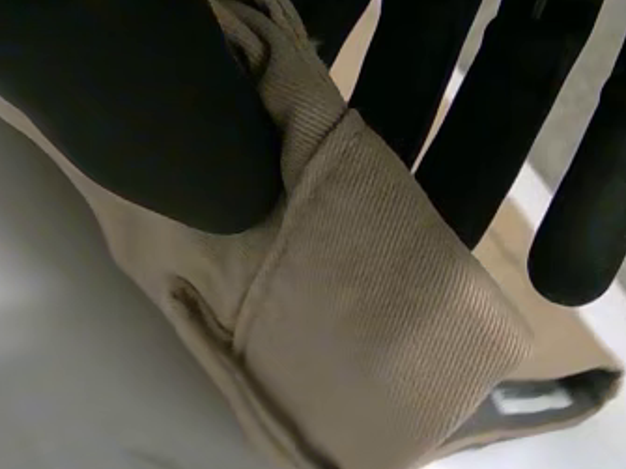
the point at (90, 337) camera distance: 21 cm.
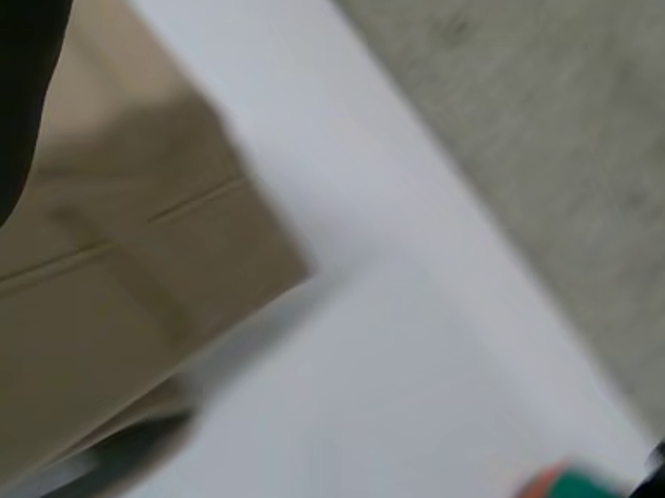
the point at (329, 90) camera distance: 46 cm.
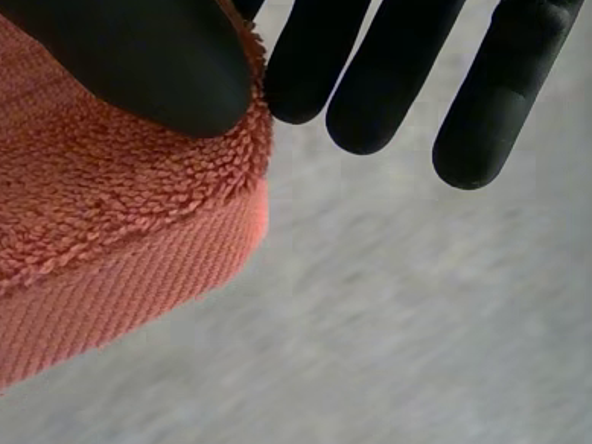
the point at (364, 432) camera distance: 78 cm.
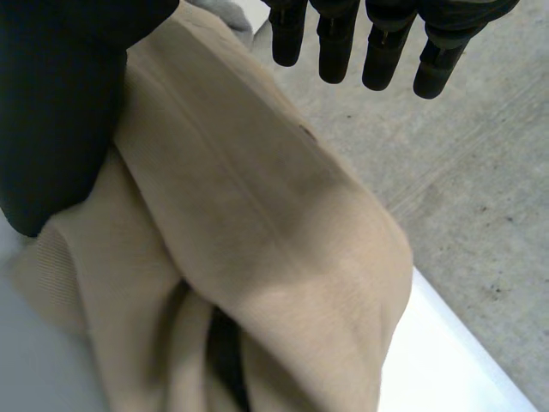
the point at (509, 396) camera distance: 41 cm.
